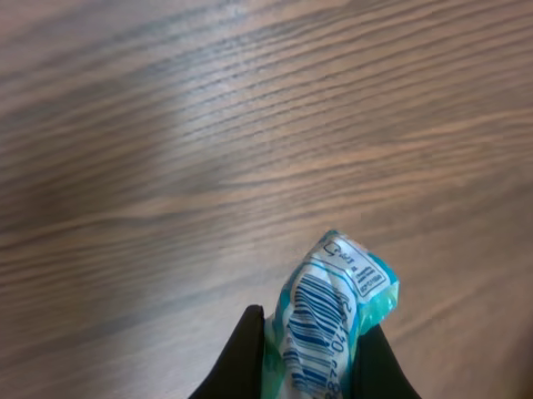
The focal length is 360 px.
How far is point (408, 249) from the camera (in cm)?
30.8
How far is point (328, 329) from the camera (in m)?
0.07
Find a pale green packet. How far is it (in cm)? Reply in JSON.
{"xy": [338, 299], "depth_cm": 7.2}
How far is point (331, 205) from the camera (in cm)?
27.3
